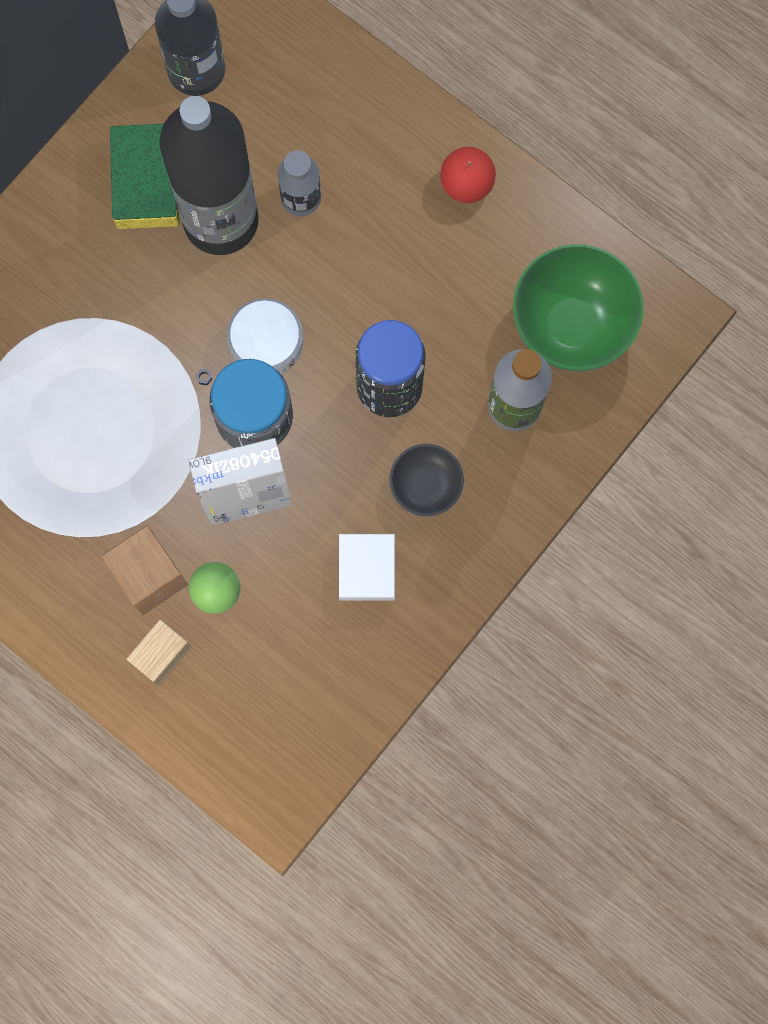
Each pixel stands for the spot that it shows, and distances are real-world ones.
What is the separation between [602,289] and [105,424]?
0.585 m

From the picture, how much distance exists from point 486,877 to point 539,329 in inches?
41.23

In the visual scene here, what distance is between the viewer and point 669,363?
6.890ft

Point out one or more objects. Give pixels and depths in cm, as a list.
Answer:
- jar (390,368): 194.6 cm
- bottle (519,389): 194.6 cm

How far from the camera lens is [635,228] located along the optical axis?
9.886 ft

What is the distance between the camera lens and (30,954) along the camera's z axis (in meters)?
2.788

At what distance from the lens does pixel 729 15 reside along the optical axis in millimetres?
3086

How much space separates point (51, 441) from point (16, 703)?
893 mm

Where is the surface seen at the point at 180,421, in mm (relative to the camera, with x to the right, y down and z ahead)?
(-229, -102, 2070)

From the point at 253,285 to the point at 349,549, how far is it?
0.333 metres

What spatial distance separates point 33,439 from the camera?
2075 millimetres

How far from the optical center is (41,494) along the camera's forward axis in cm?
205.7

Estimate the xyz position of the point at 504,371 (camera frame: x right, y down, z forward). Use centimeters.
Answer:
(12.8, -14.9, 195.2)

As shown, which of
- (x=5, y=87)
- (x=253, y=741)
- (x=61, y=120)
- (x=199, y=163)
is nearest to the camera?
(x=199, y=163)

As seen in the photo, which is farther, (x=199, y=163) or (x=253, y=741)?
(x=253, y=741)

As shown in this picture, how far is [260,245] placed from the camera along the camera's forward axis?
6.970 ft

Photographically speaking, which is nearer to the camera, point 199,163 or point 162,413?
point 199,163

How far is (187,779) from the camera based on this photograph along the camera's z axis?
2007mm
